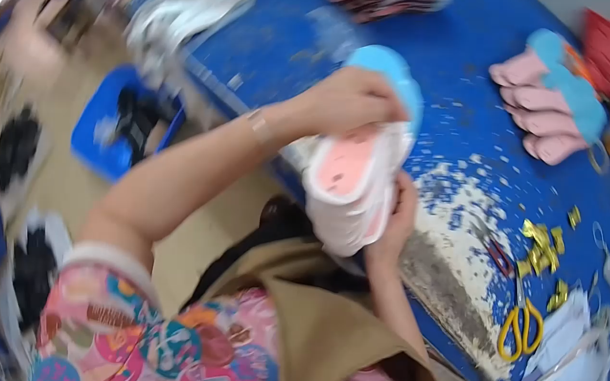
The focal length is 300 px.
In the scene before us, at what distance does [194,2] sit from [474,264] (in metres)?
0.75

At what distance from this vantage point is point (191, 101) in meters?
0.76

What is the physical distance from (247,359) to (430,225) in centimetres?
34.5

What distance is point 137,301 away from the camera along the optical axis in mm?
180

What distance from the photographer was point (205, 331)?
17.8cm

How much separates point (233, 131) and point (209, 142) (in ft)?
0.08

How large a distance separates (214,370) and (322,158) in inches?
7.35

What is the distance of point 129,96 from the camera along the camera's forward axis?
1.22 metres

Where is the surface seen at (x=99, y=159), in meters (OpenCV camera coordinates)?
(-0.964, -0.158, 1.138)

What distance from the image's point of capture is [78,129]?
1.09 m

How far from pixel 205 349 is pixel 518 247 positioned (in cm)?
50.0

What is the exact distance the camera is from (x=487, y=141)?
456 mm

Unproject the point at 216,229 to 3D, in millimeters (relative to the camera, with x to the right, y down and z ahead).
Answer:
(-350, 152, 1126)

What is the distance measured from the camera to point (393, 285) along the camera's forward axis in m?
0.36

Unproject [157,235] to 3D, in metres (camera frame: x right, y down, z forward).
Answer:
(-0.150, 0.045, 0.270)

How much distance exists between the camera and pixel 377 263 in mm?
363

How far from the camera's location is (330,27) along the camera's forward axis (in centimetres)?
52.0

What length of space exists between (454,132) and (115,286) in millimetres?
518
